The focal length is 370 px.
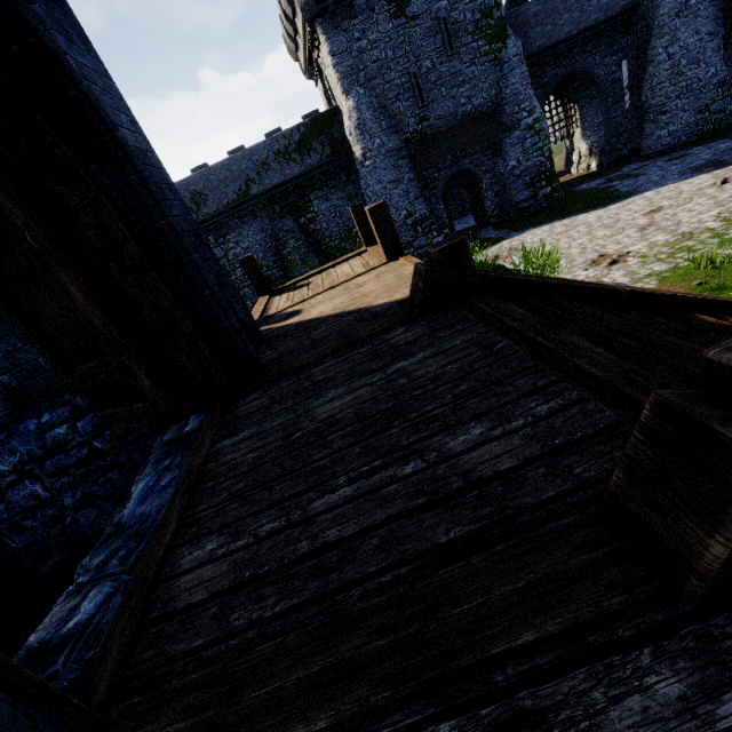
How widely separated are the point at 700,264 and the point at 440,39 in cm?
1899

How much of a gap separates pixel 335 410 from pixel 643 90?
113 ft

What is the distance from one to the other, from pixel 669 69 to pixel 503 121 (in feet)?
36.9

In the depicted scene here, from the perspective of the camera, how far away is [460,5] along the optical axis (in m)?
19.7

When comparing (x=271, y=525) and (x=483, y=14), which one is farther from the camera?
(x=483, y=14)

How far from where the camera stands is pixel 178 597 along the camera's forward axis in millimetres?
1849

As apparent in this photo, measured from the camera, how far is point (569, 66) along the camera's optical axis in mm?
24359

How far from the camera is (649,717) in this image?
0.91m

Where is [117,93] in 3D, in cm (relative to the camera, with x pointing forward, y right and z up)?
(408, -277, 304)

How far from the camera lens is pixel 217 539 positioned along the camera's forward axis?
210 centimetres

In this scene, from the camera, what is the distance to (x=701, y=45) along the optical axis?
21.2 metres

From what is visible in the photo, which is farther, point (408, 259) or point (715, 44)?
point (715, 44)

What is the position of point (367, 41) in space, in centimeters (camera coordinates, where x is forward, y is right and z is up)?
(1977, 9, 1751)

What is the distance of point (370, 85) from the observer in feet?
67.4

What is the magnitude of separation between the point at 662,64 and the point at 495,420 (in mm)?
33068

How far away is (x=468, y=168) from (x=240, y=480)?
25283mm

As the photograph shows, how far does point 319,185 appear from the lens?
81.4 ft

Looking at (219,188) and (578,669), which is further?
(219,188)

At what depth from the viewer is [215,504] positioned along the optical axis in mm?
2420

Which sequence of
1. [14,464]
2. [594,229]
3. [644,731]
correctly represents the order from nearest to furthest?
[644,731] < [14,464] < [594,229]

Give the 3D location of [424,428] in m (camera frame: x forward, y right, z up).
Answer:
(2.21, 0.36, -0.38)

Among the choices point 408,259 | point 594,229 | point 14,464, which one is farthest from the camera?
point 594,229

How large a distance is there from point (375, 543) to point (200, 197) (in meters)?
27.3
